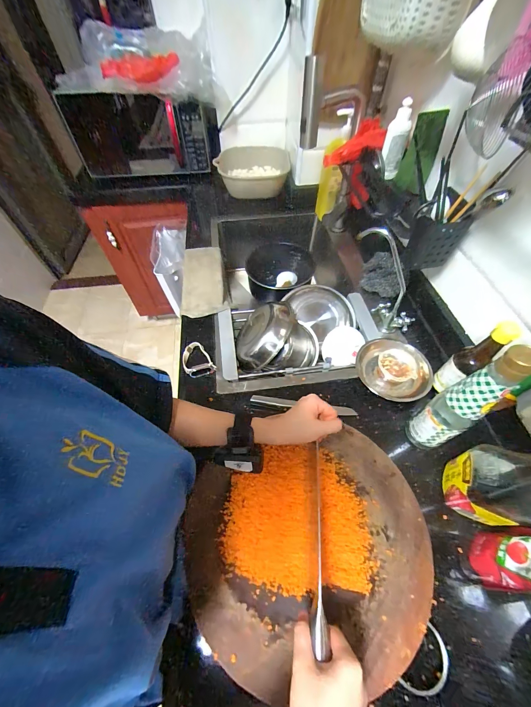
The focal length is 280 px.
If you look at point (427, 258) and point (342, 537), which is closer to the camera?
point (342, 537)

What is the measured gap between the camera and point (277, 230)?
3.160ft

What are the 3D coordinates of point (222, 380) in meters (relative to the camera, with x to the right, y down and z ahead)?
(-0.090, 0.058, 0.587)

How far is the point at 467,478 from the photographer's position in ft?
1.285

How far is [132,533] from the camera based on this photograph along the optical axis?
236 millimetres

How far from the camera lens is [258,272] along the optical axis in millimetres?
1045

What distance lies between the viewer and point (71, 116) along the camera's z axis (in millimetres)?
1025

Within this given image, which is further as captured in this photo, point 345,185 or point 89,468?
point 345,185

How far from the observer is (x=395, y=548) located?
0.381 metres

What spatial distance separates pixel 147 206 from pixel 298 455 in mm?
1142

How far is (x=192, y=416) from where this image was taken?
0.371 m

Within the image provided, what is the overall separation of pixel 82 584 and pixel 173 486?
0.122 m

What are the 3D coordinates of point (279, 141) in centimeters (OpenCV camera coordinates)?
(5.3, -81.8, 106.9)

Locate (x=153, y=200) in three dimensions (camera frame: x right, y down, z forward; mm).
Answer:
(-442, -605, 1093)

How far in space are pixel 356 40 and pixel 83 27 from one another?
87.1cm

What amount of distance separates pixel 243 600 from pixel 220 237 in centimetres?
101.3

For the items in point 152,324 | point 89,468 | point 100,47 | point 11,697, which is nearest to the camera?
point 11,697

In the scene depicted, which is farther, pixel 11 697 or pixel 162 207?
pixel 162 207

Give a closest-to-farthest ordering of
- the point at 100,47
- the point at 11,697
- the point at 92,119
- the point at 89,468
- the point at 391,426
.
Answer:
the point at 11,697 < the point at 89,468 < the point at 391,426 < the point at 100,47 < the point at 92,119

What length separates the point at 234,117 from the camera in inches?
39.85

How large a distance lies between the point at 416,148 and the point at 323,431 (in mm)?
692

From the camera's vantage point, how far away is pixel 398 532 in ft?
1.286

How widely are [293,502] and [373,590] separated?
141 millimetres
